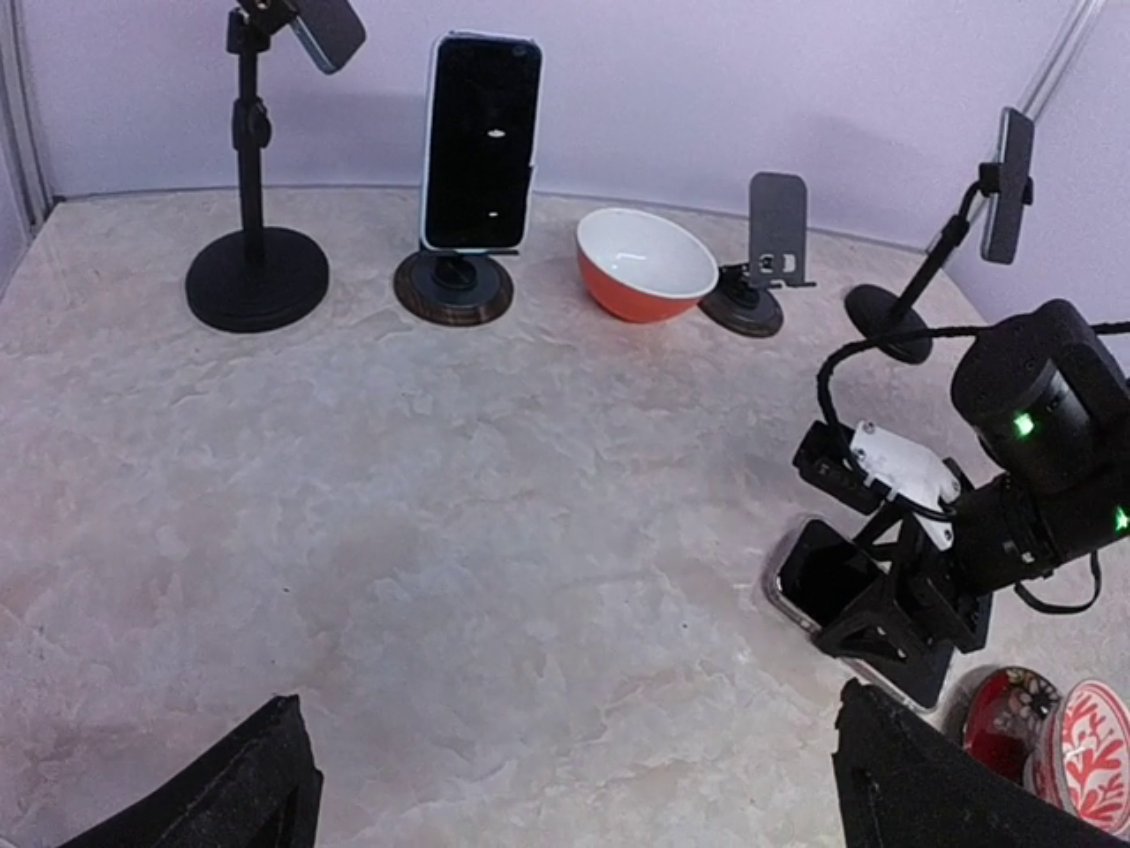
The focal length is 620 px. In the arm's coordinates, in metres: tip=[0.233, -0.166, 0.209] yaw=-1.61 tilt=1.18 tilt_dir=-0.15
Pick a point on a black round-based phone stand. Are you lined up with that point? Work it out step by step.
Black round-based phone stand: pixel (452, 290)
Spot straight below the gripper: (455, 819)
Offset right in the image ≈ -0.036 m
Offset up in the image ≈ 0.351 m
Image right, in the arm's axes = (cos(yaw), sin(yaw)) = (cos(-1.61), sin(-1.61)) = (-0.039, -0.999)
Image up, in the arm's axes = (-sin(yaw), cos(yaw)) = (0.999, -0.039)
Move = offset right × image right + offset up × image up = -0.036 × (-0.039, -0.999) + 0.351 × (0.999, -0.039) = (0.352, 0.022) m
New position = tip + move = (0.233, -0.166) + (0.352, 0.022) = (0.585, -0.144) m
Distance to move = √(0.352² + 0.022²) = 0.353 m
Lined up (within 0.02 m)? 0.353 ≥ 0.02, so no
